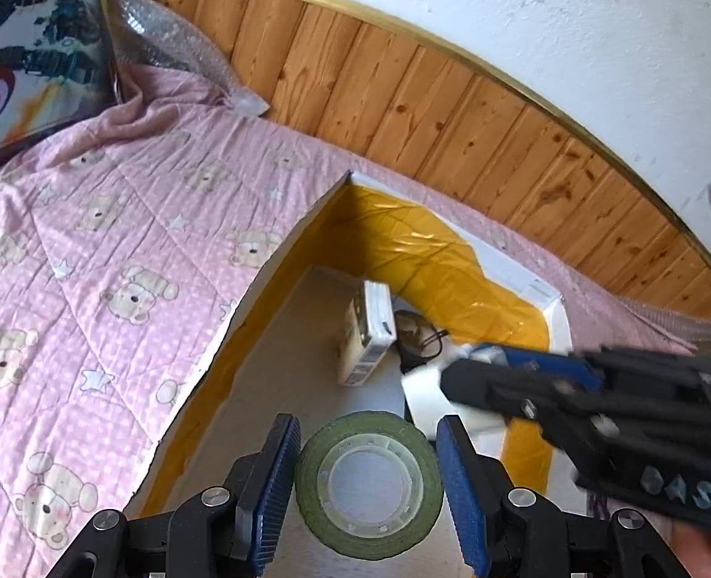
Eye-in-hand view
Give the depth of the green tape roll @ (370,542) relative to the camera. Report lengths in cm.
9.2 centimeters or so.
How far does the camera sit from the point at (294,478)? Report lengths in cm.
It's roughly 10.2 centimeters from the lens.
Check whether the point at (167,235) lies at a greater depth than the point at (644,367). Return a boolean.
true
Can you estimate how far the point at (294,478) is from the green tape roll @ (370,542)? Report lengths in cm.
~3.0 centimeters
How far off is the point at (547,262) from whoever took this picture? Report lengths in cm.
The camera is 62.0 centimeters from the point at (547,262).
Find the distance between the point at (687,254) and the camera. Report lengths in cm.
Somewhere near 56.5 centimeters.
